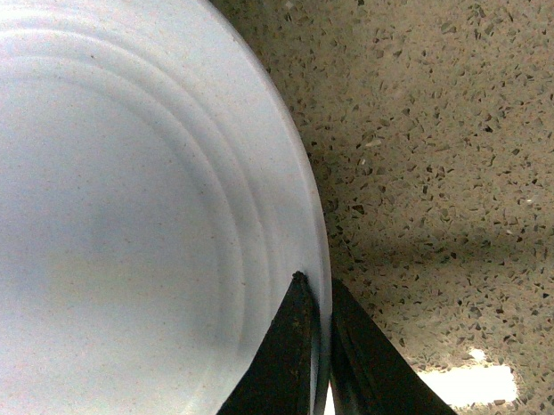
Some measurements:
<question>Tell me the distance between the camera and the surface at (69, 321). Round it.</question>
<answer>12 cm.</answer>
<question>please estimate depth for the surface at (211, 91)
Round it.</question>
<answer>11 cm.</answer>
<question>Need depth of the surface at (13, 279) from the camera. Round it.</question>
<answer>12 cm.</answer>
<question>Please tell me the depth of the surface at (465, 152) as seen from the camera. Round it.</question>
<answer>11 cm.</answer>
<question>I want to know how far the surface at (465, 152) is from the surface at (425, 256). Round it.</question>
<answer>4 cm.</answer>
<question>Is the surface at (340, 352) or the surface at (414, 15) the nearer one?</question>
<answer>The surface at (340, 352).</answer>
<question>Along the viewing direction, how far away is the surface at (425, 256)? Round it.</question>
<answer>12 cm.</answer>
